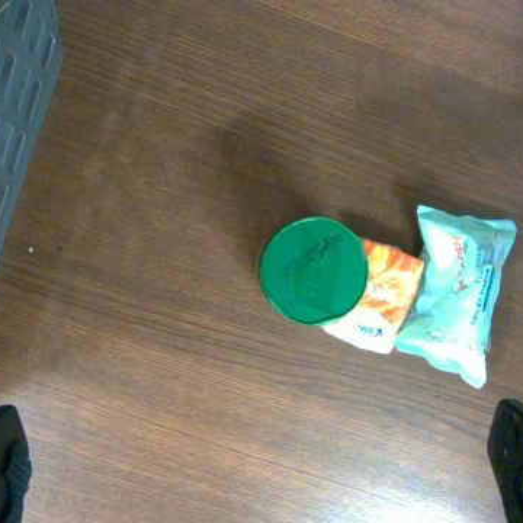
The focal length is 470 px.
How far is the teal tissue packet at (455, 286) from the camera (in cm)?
35.1
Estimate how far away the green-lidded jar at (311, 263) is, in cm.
28.4
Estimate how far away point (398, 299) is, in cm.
33.7
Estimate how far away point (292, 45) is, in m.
0.365
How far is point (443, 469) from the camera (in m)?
0.374
